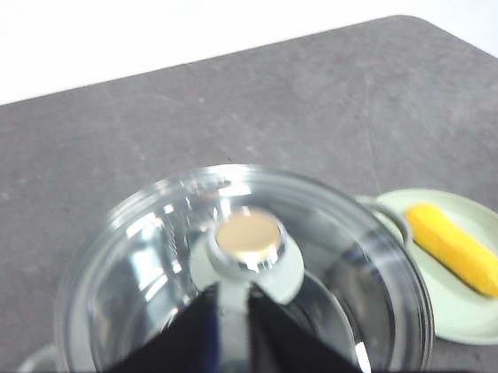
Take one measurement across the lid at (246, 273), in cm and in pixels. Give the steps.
True size: about 24.5 cm
Edges: (67, 273), (417, 273)
Apparent size = 417 - 67 = 350 px
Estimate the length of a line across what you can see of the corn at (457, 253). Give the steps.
True size: about 4.2 cm
Edges: (447, 267), (472, 237)
Apparent size = sqrt((472 - 447)^2 + (267 - 237)^2) = 39 px
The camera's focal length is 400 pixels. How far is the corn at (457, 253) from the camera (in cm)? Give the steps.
Depth = focal length * true size / apparent size = 400 * 4.2 / 39 = 43.1 cm
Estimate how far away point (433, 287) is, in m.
0.429
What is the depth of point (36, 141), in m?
0.601
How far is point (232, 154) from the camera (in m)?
0.584
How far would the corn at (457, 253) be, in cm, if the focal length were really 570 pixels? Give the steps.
Depth = focal length * true size / apparent size = 570 * 4.2 / 39 = 61.4 cm
